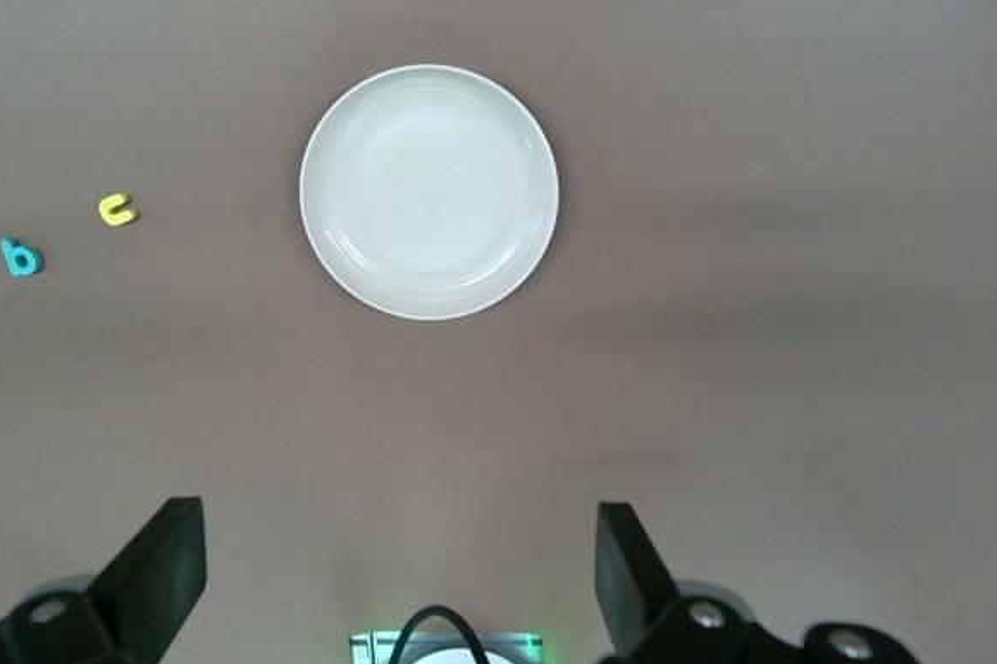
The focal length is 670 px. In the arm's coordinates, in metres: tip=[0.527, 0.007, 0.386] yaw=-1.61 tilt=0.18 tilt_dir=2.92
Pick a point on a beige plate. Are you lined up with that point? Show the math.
Beige plate: pixel (431, 191)
Where the gripper would land: (446, 211)
Error right in the image ≈ -0.013 m
Error up in the image ≈ 0.017 m
Image right, in the arm's axes = (cos(yaw), sin(yaw)) = (cos(-1.61), sin(-1.61)) = (-0.039, -0.999)
Image up, in the arm's axes = (-sin(yaw), cos(yaw)) = (0.999, -0.039)
Move = error right * image right + error up * image up = -0.013 * (-0.039, -0.999) + 0.017 * (0.999, -0.039) = (0.017, 0.012) m
Goal = tip + move = (0.527, 0.007) + (0.017, 0.012) = (0.544, 0.019) m
Distance to move = sqrt(0.017^2 + 0.012^2) = 0.021 m
Lined up (within 0.02 m)? 0.021 >= 0.02, so no
